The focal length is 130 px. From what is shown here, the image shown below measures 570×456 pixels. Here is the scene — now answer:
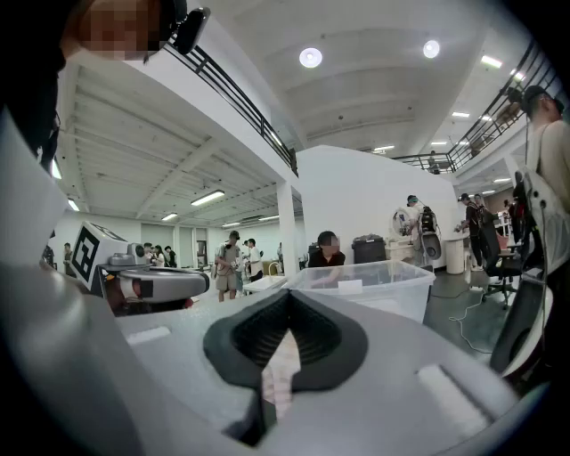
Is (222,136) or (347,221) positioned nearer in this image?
(222,136)

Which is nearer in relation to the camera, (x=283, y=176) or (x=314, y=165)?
(x=283, y=176)

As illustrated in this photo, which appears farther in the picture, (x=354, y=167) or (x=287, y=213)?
(x=354, y=167)

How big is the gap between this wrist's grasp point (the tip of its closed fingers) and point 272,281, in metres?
2.255

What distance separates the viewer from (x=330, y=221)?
308.0 centimetres

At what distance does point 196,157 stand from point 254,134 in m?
0.909

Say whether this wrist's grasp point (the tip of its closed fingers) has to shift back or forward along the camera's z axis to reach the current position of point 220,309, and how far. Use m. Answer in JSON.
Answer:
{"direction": "back", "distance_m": 0.040}

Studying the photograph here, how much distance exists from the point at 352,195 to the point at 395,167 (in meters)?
1.385

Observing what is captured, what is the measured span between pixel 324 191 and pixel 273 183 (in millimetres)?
1276

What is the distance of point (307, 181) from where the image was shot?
11.266 ft

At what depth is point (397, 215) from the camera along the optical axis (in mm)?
2555

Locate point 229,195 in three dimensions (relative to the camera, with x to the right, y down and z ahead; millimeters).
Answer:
(-1658, -798, 3523)

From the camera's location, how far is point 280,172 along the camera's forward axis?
2432 mm

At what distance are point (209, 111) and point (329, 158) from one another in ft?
9.908

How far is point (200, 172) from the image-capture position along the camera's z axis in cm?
224.0

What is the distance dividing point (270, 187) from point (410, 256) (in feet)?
11.491

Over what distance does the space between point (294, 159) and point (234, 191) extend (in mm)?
1978

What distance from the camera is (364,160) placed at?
116.74 inches

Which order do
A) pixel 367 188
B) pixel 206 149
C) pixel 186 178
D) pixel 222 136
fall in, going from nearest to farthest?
pixel 222 136 → pixel 206 149 → pixel 186 178 → pixel 367 188

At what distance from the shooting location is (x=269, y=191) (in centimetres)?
330.4

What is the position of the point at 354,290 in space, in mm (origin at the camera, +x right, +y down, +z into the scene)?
(252, 255, 454)

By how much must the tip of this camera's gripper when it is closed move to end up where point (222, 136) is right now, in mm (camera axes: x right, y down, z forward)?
(-771, -1074, 1209)

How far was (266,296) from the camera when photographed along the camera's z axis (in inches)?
3.71

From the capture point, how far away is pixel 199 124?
1067mm

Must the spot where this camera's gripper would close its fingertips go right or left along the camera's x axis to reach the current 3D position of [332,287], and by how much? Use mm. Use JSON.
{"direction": "right", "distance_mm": 293}

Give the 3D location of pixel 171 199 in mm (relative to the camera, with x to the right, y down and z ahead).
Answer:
(-3189, -681, 2944)

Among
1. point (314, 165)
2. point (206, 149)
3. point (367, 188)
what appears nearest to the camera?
point (206, 149)
